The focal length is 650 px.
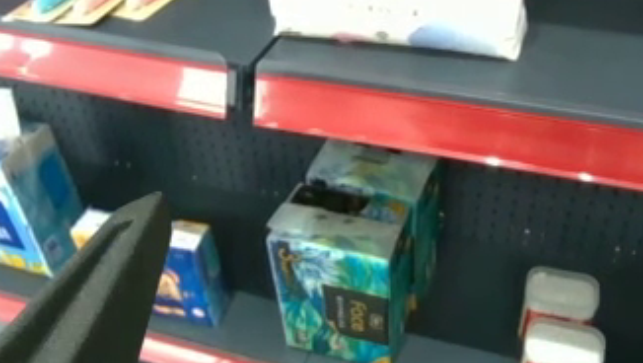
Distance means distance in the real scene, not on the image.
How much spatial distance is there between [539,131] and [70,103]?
0.73 m

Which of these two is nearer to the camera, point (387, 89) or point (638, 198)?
point (387, 89)

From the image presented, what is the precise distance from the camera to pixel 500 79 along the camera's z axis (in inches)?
18.34

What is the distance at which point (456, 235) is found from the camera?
86.4 cm

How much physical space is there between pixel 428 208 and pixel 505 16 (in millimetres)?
310

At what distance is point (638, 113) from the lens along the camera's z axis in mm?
419

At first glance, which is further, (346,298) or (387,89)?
(346,298)

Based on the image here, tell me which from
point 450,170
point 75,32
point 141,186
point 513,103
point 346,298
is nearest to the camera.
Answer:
point 513,103

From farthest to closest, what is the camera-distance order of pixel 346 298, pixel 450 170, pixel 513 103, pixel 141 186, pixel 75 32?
pixel 141 186, pixel 450 170, pixel 346 298, pixel 75 32, pixel 513 103

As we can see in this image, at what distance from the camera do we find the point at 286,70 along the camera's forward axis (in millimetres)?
489

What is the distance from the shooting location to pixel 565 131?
42.9 cm

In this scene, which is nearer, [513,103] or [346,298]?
[513,103]

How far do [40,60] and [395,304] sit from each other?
0.41 m

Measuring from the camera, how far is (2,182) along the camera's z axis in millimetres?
760

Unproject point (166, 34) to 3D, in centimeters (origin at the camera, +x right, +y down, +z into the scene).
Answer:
(-12.3, -11.6, 53.8)

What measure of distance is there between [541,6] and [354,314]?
0.35 metres

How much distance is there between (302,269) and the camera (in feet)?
2.15

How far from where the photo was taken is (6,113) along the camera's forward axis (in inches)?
30.91

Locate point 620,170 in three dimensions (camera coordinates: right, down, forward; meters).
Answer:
(0.203, -0.007, 0.422)

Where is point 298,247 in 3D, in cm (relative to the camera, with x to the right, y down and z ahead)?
(-2.2, 6.8, 63.8)

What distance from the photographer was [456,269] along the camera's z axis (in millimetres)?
829

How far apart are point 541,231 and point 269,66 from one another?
481 mm

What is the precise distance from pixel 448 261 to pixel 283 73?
0.44 m
